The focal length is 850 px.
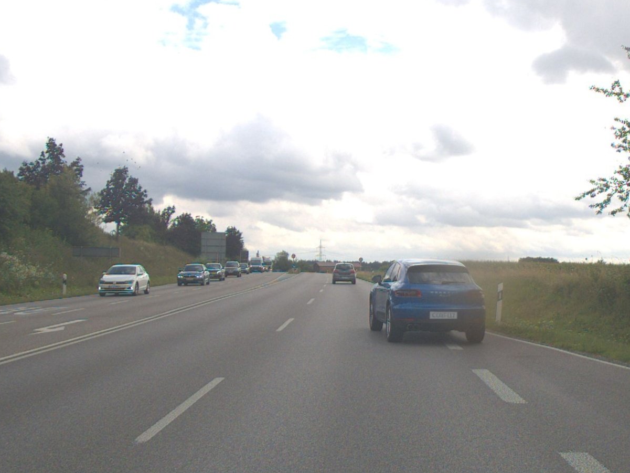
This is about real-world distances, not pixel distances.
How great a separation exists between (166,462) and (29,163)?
5839cm

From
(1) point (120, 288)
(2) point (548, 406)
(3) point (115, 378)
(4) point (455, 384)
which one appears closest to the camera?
(2) point (548, 406)

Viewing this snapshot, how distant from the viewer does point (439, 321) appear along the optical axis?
50.5 feet

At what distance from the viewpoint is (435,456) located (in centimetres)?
671

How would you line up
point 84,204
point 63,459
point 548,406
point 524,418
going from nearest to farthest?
point 63,459, point 524,418, point 548,406, point 84,204

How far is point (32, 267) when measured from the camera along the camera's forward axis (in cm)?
4457

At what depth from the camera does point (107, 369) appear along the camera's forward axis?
40.9 ft

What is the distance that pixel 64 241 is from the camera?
59473 mm

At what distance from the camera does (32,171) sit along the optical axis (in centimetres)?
6171

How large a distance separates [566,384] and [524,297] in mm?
18265

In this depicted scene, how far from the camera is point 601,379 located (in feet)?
36.5

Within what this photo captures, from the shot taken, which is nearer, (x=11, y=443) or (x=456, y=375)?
(x=11, y=443)

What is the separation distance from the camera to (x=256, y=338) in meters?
17.0

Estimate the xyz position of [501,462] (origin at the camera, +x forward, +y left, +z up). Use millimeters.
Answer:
(6412, -1435, -1663)

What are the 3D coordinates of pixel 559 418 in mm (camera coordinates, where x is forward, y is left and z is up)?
(8256, -2445, -1728)

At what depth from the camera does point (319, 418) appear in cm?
835

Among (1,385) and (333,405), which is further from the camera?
(1,385)

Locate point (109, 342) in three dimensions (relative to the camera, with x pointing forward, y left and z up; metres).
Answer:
(16.88, 3.98, -1.97)

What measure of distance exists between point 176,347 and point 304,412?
7419 millimetres

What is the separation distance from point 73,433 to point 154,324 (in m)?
13.7

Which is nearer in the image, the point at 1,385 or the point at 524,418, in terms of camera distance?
the point at 524,418

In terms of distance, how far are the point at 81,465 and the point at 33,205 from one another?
52.0m

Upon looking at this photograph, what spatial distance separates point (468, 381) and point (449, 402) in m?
1.75
